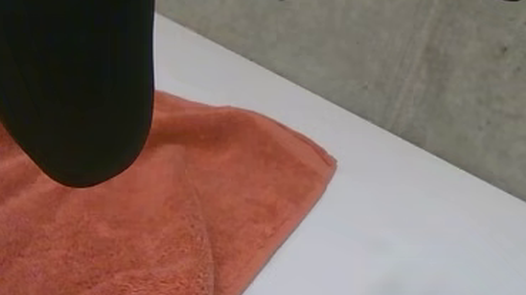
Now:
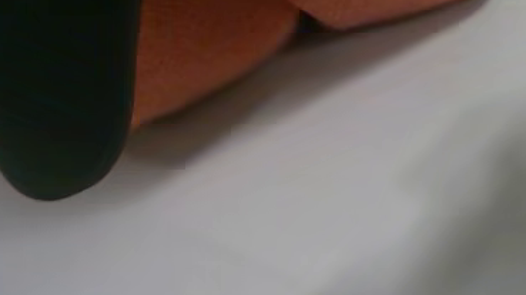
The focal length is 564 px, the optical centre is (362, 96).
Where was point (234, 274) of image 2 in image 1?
out of view
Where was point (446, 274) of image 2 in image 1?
out of view
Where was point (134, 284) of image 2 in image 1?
out of view
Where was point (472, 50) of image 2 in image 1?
[281, 254]
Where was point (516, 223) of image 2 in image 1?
out of view
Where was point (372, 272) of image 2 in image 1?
out of view
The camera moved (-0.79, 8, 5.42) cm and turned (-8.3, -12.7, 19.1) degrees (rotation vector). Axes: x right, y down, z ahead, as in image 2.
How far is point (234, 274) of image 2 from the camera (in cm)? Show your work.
Match in image 1: out of view, so can't triangulate
Depth by eye ≈ 19.8 cm
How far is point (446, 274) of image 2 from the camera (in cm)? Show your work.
Match in image 1: out of view, so can't triangulate
Depth by eye ≈ 18.9 cm
